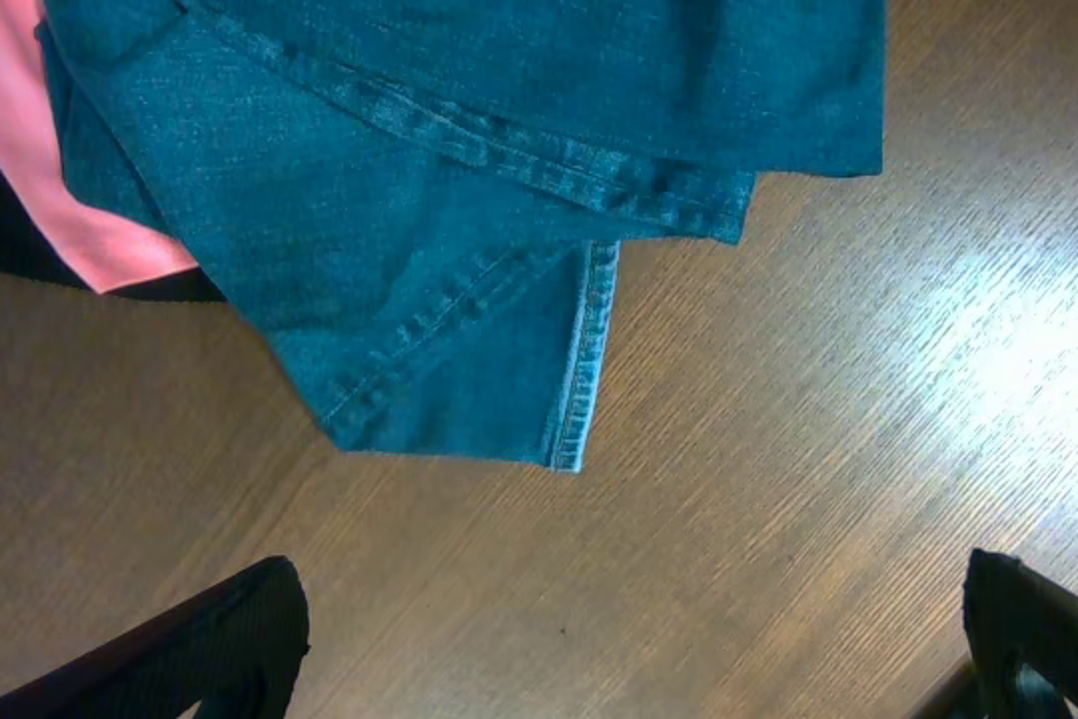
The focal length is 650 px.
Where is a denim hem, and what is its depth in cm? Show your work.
Position in the image: (581, 386)
Endpoints: (564, 471), (606, 243)
Span in the image = √((606 - 564)² + (471 - 243)²) = 232 px
True span ≈ 10.3 cm
Depth = focal length × true span / span in the image = 650 × 10.3 / 232 = 28.9 cm
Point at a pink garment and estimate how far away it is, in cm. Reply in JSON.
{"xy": [120, 256], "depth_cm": 23.7}
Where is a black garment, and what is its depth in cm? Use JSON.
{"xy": [16, 252], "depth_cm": 23.7}
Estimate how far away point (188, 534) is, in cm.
30.7
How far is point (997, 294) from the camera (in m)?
0.288
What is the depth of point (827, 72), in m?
0.240
